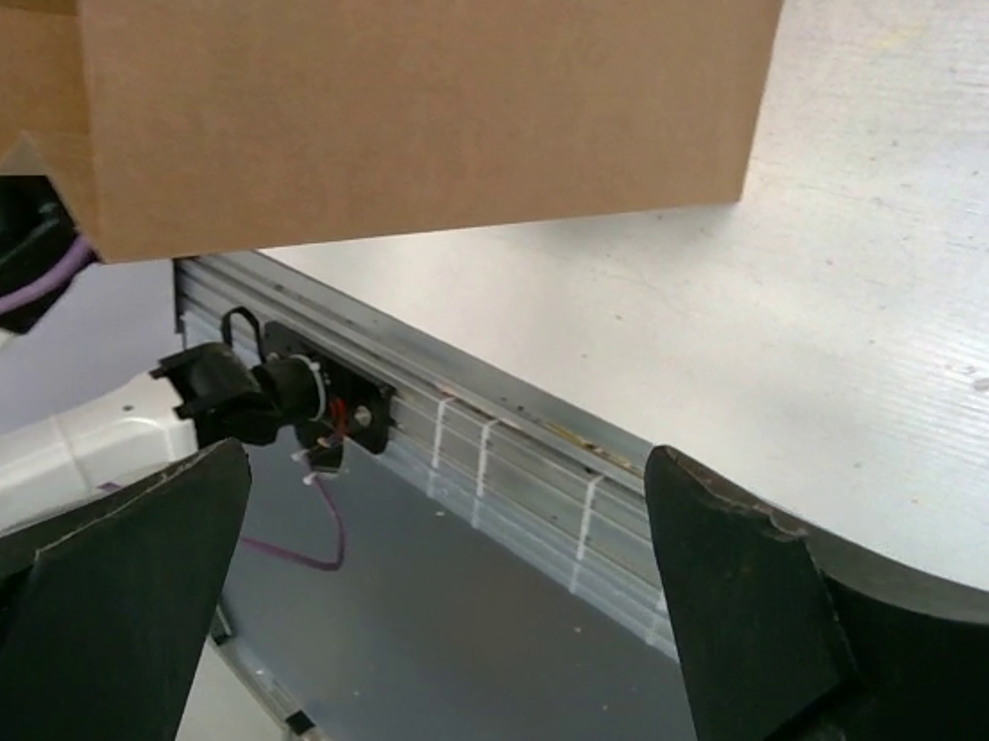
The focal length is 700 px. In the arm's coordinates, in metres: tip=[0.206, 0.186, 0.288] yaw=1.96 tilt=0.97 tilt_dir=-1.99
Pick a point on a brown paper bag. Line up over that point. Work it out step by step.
Brown paper bag: at (236, 93)
Where the gripper would land: (865, 321)
Gap right in the picture ≈ -0.061 m
Gap up in the picture ≈ 0.078 m
Picture right, in the arm's axes = (cos(yaw), sin(yaw)) = (cos(1.96), sin(1.96)) = (-0.379, 0.925)
Picture up, in the arm's axes = (-sin(yaw), cos(yaw)) = (-0.925, -0.379)
Move = gap right × picture right + gap up × picture up = -0.061 × (-0.379, 0.925) + 0.078 × (-0.925, -0.379) = (-0.049, -0.086) m
New position = tip + move = (0.206, 0.186) + (-0.049, -0.086) = (0.157, 0.100) m
Length of the move = √((-0.049)² + (-0.086)²) = 0.099 m
Already lined up (within 0.02 m)? 0.099 ≥ 0.02, so no
